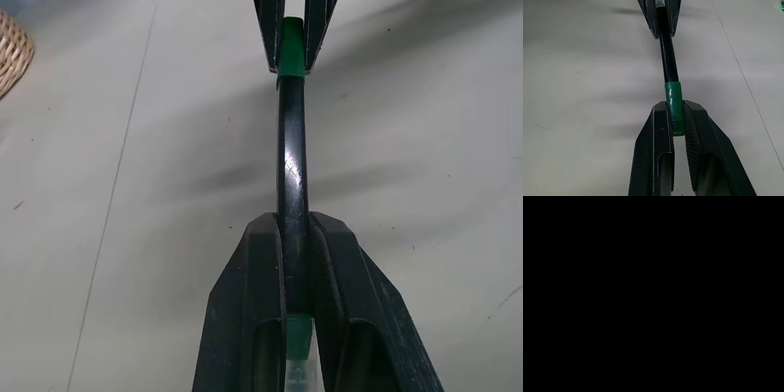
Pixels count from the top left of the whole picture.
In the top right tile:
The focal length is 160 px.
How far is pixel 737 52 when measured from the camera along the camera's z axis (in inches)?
11.85

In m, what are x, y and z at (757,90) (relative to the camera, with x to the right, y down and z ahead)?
(0.181, -0.012, 0.272)

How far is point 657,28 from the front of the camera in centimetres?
12.0

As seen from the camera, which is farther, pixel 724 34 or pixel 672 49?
pixel 724 34

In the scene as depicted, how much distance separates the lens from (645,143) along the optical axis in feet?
0.214

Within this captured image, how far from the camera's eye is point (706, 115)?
7.4 cm

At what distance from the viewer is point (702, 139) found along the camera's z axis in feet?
0.208

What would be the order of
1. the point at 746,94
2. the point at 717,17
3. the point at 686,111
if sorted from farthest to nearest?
the point at 717,17
the point at 746,94
the point at 686,111

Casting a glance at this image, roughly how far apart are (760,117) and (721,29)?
18.3 centimetres

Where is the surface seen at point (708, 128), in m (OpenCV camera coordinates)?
(0.024, 0.013, 0.068)

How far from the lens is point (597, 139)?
0.165 meters

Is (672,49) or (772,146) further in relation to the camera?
(772,146)

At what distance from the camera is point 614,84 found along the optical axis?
0.199m

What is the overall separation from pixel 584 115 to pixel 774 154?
0.847 ft

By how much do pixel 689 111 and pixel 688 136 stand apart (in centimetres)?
1.3

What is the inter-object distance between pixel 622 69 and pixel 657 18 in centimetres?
10.2

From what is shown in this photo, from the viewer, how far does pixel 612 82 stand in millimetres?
199
